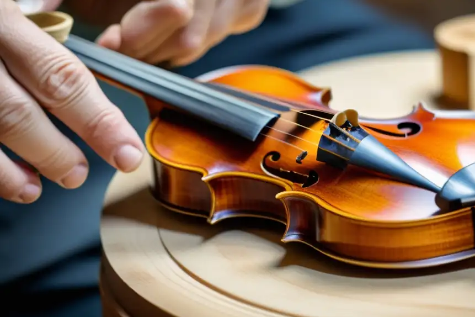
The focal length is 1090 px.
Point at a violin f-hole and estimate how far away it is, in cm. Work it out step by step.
Location: (288, 173)
Endpoints: (262, 160), (315, 183)
Size in pixels = sqrt((315 - 262)**2 + (183 - 160)**2) = 58 px
Real size ~ 3.4 cm
Distance = focal length * real size / size in pixels = 1090 * 3.4 / 58 = 63.9 cm
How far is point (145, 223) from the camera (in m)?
0.677
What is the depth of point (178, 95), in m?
0.706
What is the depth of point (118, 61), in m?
0.733
